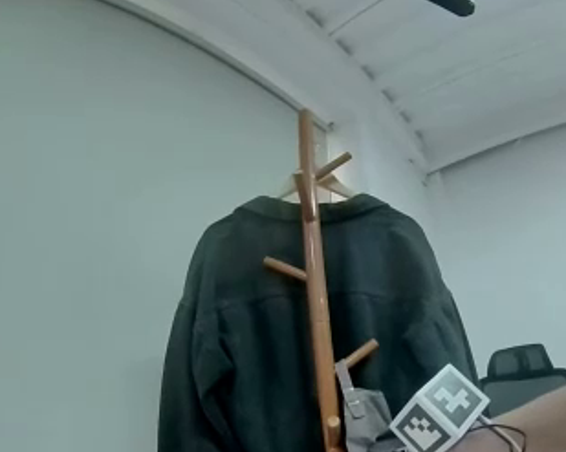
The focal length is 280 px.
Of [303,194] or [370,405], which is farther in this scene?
[303,194]

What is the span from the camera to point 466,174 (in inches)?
86.71

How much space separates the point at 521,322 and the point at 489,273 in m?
0.47

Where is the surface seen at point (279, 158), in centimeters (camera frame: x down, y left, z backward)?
(-34.6, 2.5, -151.8)

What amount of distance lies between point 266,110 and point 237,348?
1.43 m

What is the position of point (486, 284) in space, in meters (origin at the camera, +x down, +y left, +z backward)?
(0.369, -1.538, -1.724)

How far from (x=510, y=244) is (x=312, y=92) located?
70.44 inches

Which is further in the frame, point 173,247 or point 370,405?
point 173,247

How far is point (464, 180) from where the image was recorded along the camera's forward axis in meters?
2.20

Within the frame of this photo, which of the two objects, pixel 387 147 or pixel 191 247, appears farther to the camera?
pixel 387 147

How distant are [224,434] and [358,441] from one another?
22.0 cm

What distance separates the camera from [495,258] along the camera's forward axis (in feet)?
5.71

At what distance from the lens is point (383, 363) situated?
41.5 cm

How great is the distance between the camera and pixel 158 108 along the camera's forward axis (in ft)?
3.78

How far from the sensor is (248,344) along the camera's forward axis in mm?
464

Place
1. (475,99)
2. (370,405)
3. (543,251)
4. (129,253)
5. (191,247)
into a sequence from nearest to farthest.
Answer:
1. (370,405)
2. (129,253)
3. (191,247)
4. (543,251)
5. (475,99)

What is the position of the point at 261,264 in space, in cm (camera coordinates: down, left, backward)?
(7.0, 4.2, -54.0)

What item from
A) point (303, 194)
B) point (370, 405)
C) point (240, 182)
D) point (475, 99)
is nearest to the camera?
point (370, 405)

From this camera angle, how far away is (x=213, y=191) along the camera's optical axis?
1160 mm

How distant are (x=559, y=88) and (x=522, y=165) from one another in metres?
0.75

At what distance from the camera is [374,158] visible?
1765 mm

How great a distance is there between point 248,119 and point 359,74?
95.8 cm

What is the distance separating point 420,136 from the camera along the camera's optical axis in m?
2.40
